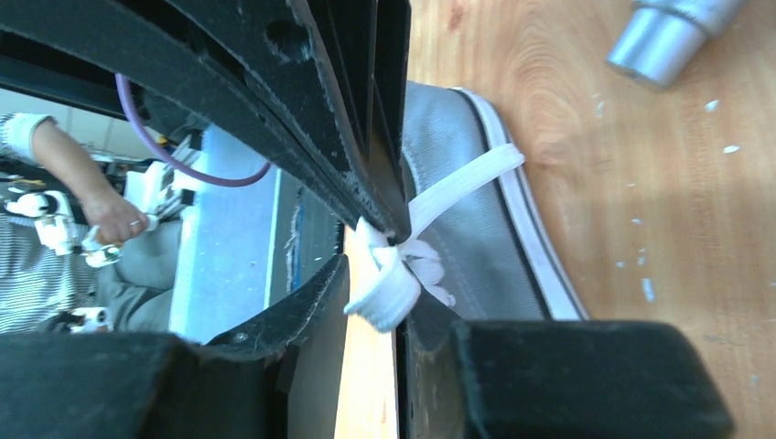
Input: Counting everything to the gripper's left as seen by the camera, is the shoe near (x=478, y=255) one of the things counted?
Output: no
Input: Would denying that the shoe near (x=478, y=255) is to the right of the silver cylinder near (x=672, y=26) be a mistake?
Output: no
